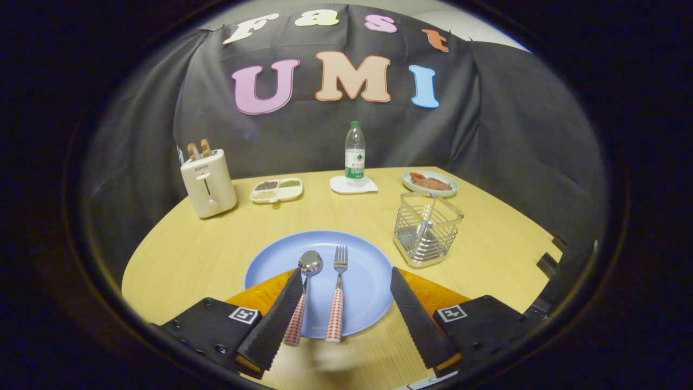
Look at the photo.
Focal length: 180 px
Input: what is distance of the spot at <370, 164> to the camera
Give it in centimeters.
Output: 80.9 cm
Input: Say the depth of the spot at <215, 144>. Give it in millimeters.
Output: 587 mm
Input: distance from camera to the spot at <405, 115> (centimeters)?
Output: 71.4 cm
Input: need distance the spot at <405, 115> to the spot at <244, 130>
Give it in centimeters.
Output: 72.8 cm
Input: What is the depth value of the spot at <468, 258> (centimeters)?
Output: 25.3 cm
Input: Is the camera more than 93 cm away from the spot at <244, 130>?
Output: nope
